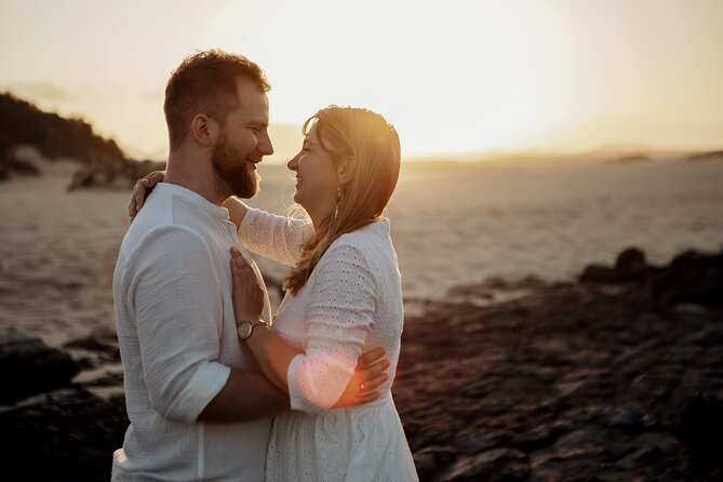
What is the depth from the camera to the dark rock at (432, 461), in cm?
602.7
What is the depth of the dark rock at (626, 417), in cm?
647.3
